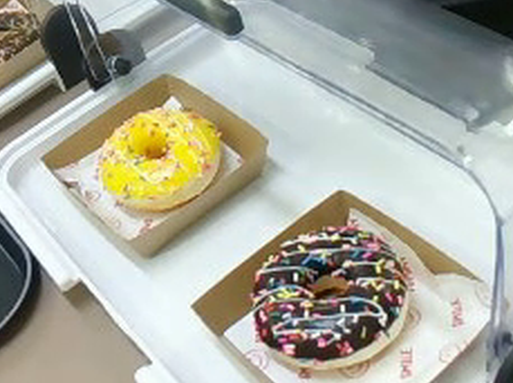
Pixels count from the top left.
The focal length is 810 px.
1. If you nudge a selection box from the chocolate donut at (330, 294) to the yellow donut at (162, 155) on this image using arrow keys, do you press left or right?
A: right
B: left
B
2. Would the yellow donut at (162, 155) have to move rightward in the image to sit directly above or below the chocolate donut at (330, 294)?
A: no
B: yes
B
